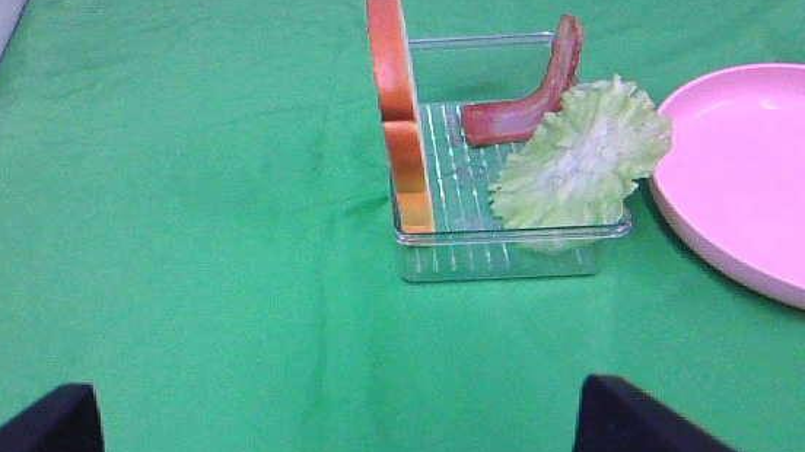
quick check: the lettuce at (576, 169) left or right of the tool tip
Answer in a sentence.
The answer is right.
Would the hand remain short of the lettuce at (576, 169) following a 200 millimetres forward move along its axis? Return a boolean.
true
